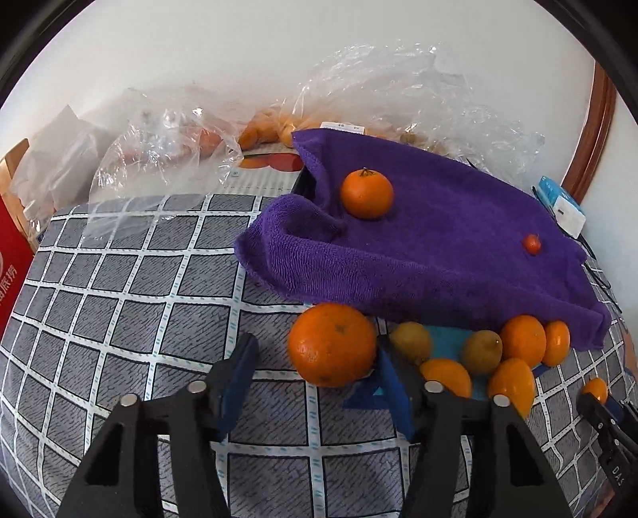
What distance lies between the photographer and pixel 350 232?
0.575 feet

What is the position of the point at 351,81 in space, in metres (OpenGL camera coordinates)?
(0.051, 0.273, -0.259)

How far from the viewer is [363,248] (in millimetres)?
166

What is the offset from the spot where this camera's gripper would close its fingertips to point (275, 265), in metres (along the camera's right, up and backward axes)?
(-0.021, 0.041, 0.000)

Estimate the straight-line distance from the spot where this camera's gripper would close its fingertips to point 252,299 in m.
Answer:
0.042

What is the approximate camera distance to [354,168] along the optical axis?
23.9 centimetres

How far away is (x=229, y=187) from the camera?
0.213m

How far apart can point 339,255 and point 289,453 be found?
0.095m

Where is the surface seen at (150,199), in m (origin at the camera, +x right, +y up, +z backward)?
(-0.147, 0.070, -0.176)

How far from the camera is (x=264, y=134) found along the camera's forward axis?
0.289 m

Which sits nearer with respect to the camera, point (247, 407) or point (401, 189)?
point (247, 407)

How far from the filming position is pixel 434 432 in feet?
0.159

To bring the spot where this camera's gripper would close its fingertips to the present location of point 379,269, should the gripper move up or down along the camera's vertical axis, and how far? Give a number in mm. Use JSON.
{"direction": "up", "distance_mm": 38}

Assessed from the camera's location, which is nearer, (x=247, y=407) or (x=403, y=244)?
(x=247, y=407)

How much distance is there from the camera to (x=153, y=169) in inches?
7.35

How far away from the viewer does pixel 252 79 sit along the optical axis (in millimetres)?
285

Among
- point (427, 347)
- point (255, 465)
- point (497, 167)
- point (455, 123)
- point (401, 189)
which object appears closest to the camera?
point (255, 465)

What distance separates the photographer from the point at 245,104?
25.9 cm

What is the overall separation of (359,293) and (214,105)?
11.40 inches

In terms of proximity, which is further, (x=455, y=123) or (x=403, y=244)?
(x=455, y=123)

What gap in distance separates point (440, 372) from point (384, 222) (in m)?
0.129

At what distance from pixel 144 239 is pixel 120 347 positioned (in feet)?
0.291

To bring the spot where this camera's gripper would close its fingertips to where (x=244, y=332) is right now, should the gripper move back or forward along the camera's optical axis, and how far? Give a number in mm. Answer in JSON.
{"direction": "back", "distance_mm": 18}

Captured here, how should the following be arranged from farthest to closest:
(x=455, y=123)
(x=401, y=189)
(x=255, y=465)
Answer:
1. (x=455, y=123)
2. (x=401, y=189)
3. (x=255, y=465)

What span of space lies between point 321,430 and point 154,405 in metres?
0.072

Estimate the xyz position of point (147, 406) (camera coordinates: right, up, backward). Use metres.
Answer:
(-0.057, -0.044, -0.061)

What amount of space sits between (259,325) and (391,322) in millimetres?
75
